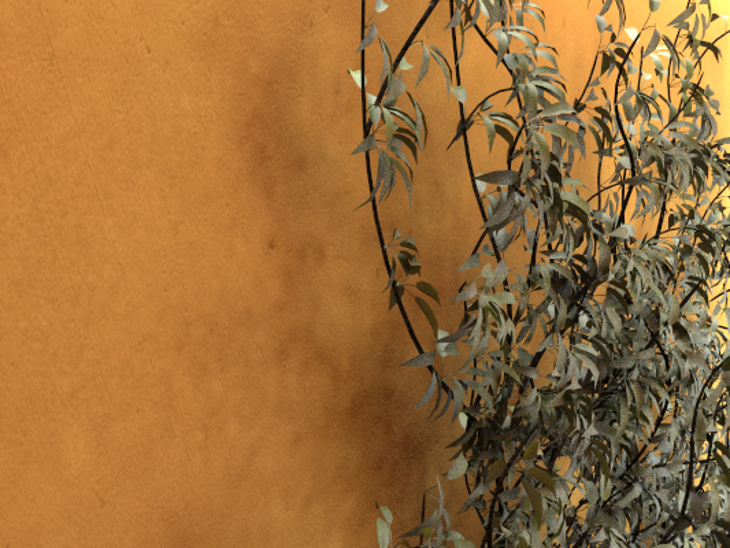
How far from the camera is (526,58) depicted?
2077mm

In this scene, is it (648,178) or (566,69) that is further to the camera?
(566,69)

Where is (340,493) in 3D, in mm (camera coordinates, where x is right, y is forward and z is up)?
(-42, 2062, -376)

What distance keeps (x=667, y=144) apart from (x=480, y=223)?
388 mm

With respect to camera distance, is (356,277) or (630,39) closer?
(356,277)

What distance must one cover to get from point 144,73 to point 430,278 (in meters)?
0.85

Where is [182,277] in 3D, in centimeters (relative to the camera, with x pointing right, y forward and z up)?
(-25, 168, 0)

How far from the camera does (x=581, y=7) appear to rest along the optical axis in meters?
2.80

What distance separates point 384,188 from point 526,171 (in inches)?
8.2

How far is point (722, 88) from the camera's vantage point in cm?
373

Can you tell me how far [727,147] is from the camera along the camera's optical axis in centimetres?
382

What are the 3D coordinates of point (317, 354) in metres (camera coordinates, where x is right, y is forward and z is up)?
(-0.08, 1.98, -0.13)

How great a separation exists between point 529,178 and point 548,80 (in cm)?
24

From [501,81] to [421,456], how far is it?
775 millimetres

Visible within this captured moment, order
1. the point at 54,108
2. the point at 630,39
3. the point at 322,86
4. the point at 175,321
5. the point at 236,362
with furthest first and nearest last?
the point at 630,39 > the point at 322,86 > the point at 236,362 > the point at 175,321 > the point at 54,108

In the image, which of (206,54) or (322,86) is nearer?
(206,54)

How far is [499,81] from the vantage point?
8.12 feet

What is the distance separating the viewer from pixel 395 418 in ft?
7.23

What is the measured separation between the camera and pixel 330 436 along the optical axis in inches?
79.8

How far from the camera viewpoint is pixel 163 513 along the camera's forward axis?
1674 millimetres

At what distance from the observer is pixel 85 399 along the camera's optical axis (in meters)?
1.53

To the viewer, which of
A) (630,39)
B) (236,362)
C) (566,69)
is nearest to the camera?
(236,362)

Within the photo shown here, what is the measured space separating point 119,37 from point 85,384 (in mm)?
446
